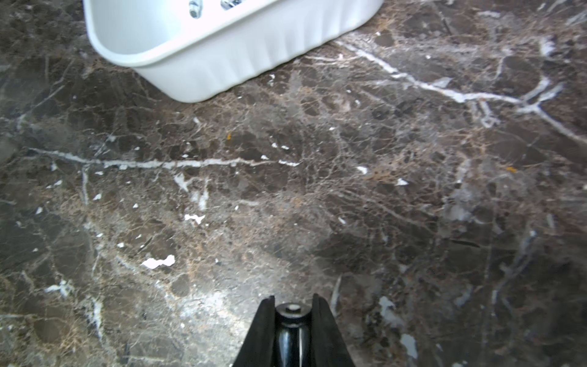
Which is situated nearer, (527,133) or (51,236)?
(527,133)

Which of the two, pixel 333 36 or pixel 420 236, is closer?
pixel 420 236

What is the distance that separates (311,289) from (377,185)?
0.09 m

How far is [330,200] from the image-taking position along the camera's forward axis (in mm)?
159

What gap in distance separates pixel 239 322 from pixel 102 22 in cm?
22.9

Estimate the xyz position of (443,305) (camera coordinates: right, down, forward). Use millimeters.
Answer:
(99, 71, 133)

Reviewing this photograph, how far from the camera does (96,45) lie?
0.14m

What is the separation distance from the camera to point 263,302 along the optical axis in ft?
0.29

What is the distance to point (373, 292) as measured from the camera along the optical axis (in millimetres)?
141

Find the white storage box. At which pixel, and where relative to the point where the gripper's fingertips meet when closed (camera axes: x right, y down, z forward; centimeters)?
[222, 63], offset (-5.2, -13.9, 6.1)

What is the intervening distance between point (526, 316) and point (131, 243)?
0.29 metres

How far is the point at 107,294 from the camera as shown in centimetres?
17.3

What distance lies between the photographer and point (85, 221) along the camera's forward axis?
0.629 ft

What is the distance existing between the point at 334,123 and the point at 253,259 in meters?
0.12

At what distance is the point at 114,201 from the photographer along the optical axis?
7.52 inches

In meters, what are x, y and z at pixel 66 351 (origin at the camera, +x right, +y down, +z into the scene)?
(-0.185, 0.126, 0.169)

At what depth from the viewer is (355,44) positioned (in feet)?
0.60

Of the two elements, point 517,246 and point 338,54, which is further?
point 338,54
